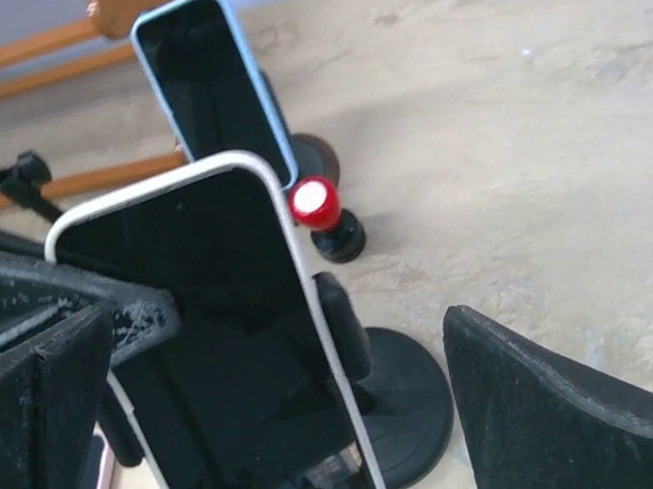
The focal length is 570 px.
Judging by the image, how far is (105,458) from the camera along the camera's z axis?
431 mm

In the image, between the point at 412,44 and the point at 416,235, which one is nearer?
the point at 416,235

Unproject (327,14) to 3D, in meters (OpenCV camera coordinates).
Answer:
(0.000, -0.230, 0.572)

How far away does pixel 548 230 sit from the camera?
0.41 m

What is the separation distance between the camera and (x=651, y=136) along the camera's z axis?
413 millimetres

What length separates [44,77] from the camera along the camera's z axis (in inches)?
26.30

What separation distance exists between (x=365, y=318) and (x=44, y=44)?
0.34m

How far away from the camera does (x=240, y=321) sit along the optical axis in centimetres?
17.9

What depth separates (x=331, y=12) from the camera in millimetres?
573

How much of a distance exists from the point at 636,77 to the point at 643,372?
0.728 ft

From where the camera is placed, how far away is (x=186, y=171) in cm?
16.6

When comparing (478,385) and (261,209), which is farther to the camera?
(261,209)

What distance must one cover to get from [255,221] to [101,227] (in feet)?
0.15

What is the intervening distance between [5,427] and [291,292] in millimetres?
101

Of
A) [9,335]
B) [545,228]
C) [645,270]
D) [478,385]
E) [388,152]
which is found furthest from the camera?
[388,152]

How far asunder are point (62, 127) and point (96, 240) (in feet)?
1.80

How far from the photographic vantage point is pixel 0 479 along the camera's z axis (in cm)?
8.7

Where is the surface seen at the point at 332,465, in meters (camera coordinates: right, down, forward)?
(0.002, 0.078, 0.197)

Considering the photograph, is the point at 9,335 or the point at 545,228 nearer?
the point at 9,335

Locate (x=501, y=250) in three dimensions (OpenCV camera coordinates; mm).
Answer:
(124, 5, 412)

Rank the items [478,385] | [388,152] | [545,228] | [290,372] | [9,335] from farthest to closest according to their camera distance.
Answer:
1. [388,152]
2. [545,228]
3. [290,372]
4. [9,335]
5. [478,385]

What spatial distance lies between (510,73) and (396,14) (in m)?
0.13

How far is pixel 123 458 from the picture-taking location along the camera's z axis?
18.4 cm
